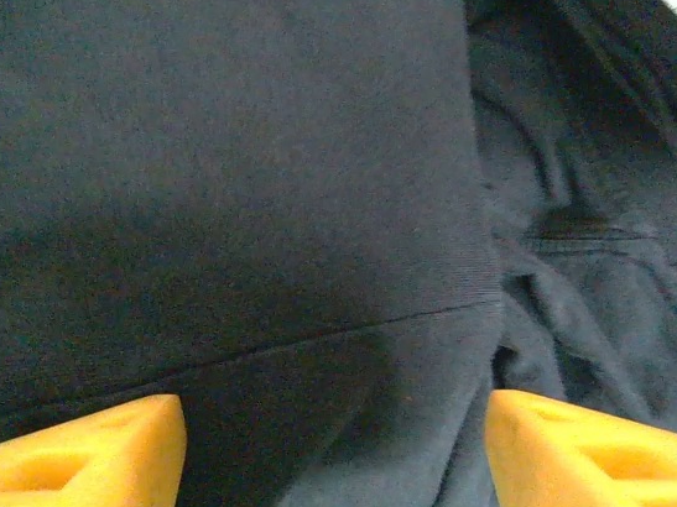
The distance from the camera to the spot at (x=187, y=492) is 3.7 inches.
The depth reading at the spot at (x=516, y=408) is 3.2 inches.
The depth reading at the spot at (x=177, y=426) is 3.6 inches.
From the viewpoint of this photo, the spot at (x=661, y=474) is 2.7 inches away.
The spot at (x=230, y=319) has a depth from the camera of 3.9 inches.
